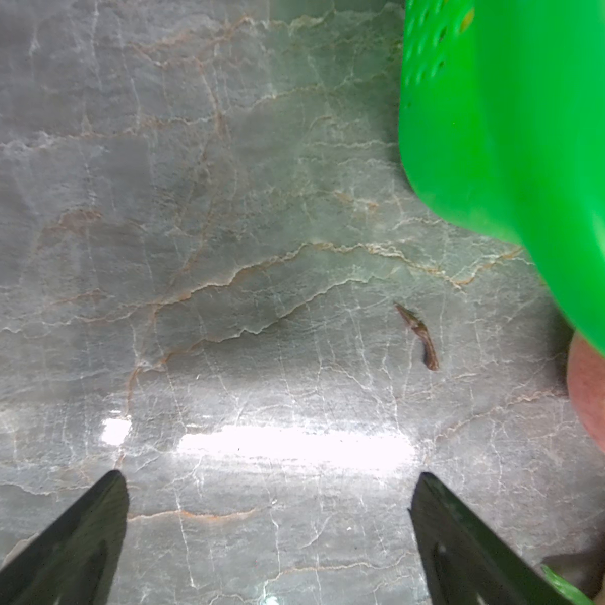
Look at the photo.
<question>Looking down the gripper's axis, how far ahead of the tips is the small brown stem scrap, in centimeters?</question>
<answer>5.8 centimetres</answer>
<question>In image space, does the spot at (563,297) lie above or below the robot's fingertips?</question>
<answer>Above</answer>
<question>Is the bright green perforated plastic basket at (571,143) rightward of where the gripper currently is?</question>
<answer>Yes</answer>
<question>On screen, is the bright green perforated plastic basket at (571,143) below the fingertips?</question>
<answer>No</answer>
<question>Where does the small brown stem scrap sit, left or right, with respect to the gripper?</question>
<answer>Right</answer>
